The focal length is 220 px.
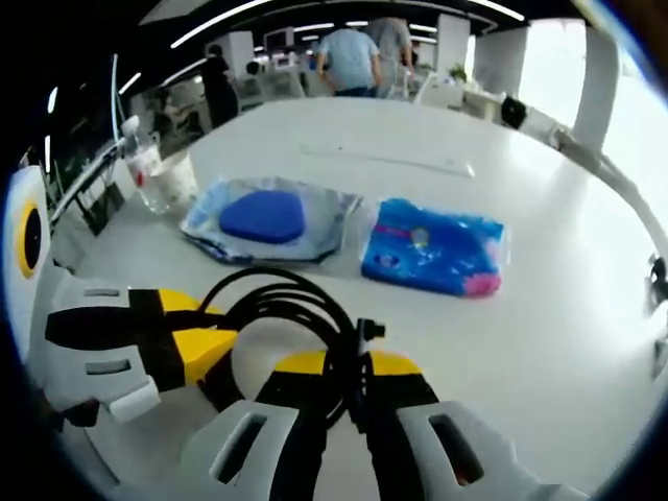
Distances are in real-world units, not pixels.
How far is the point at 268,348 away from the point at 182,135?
14.964ft

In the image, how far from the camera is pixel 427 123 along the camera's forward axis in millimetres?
492

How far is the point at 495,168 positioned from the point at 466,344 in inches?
14.53

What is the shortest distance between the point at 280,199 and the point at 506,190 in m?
0.35

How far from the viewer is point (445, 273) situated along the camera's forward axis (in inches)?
7.14

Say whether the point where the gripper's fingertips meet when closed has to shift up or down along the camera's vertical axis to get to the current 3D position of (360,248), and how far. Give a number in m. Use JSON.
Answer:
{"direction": "up", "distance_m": 0.061}

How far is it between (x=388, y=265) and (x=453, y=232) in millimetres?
73

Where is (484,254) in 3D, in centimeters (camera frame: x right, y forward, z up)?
(13.6, 18.3, 0.0)

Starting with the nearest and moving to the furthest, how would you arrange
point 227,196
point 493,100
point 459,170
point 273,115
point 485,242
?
point 485,242 → point 227,196 → point 459,170 → point 273,115 → point 493,100

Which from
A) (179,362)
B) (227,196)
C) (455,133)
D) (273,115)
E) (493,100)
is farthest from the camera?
(493,100)

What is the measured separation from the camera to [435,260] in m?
0.19

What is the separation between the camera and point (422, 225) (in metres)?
0.20

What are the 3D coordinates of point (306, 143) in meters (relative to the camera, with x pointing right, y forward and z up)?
(-0.075, 0.392, 0.218)

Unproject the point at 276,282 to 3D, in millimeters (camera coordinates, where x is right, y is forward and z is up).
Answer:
(-61, 191, -25)

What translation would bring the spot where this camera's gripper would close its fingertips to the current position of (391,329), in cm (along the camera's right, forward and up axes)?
(2.5, 3.4, -0.3)

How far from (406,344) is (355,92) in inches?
83.00

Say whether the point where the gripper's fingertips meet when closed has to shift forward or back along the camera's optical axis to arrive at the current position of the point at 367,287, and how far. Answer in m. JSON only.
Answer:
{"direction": "forward", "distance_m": 0.059}

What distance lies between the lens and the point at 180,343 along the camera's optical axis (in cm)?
8.2

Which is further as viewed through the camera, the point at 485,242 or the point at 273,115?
the point at 273,115

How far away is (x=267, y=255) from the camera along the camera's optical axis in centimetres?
19.6

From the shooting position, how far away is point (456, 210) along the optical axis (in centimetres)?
25.2

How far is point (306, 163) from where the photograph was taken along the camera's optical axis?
33.4cm

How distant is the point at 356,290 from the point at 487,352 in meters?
0.13

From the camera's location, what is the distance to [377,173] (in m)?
0.31

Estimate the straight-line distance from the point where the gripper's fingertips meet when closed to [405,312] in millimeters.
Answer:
57

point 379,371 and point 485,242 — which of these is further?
point 485,242

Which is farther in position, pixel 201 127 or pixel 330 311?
pixel 201 127
